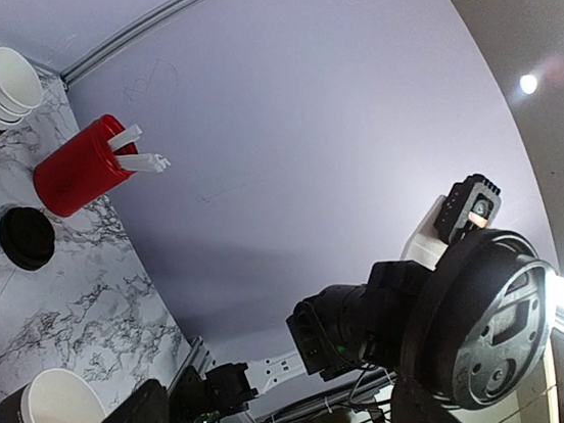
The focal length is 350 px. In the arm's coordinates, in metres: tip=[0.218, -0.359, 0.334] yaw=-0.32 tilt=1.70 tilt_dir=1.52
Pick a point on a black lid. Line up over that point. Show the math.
Black lid: pixel (27, 236)
Going straight down, the gripper lands: left of the image
Error right in the image ≈ -0.143 m, after correcting for the viewing angle (in raw pixels, the point is right of the landing spot)
Error up in the image ≈ 0.276 m
Image right, in the arm's axes = (cos(yaw), sin(yaw)) = (cos(-0.32), sin(-0.32)) = (0.949, -0.315)
Image up, in the arm's axes = (-sin(yaw), cos(yaw)) = (0.315, 0.949)
Move = error right * image right + error up * image up = -0.143 * (0.949, -0.315) + 0.276 * (0.315, 0.949) = (-0.049, 0.307) m
New position = tip + move = (0.218, -0.359) + (-0.049, 0.307) = (0.169, -0.052) m
Length of the move = sqrt((-0.049)^2 + 0.307^2) = 0.311 m
Already lined up (within 0.02 m)? 0.311 >= 0.02, so no
